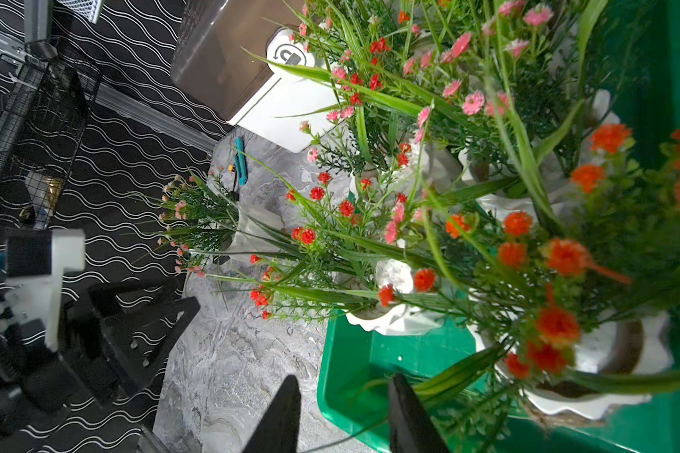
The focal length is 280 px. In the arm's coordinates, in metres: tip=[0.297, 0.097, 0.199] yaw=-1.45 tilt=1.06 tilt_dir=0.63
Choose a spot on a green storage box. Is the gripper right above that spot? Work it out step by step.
Green storage box: pixel (669, 442)
Where the gripper would land: (504, 374)
Error right in the image ≈ 0.082 m
Error up in the image ≈ -0.030 m
Image right, in the arm's axes = (cos(yaw), sin(yaw)) = (cos(-1.45), sin(-1.45)) = (0.121, -0.993)
Image up, in the arm's axes = (-sin(yaw), cos(yaw)) = (0.993, 0.121)
Move = error right × image right + error up × image up = 0.082 × (0.121, -0.993) + (-0.030) × (0.993, 0.121) = (-0.020, -0.085) m
New position = tip + move = (0.297, 0.097) + (-0.020, -0.085) = (0.277, 0.012) m
Distance to move = √((-0.020)² + (-0.085)²) = 0.087 m
Lined up (within 0.02 m)? 0.087 ≥ 0.02, so no
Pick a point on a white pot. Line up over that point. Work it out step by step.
White pot: pixel (596, 347)
Where the gripper would land: (504, 374)
Error right in the image ≈ 0.064 m
Error up in the image ≈ 0.015 m
Image right, in the arm's axes = (cos(yaw), sin(yaw)) = (cos(-1.45), sin(-1.45)) = (0.121, -0.993)
Image up, in the arm's axes = (-sin(yaw), cos(yaw)) = (0.993, 0.121)
Move = error right × image right + error up × image up = 0.064 × (0.121, -0.993) + 0.015 × (0.993, 0.121) = (0.023, -0.062) m
New position = tip + move = (0.297, 0.097) + (0.023, -0.062) = (0.320, 0.035) m
Distance to move = √(0.023² + (-0.062)²) = 0.066 m
Already lined up (within 0.02 m)? 0.066 ≥ 0.02, so no
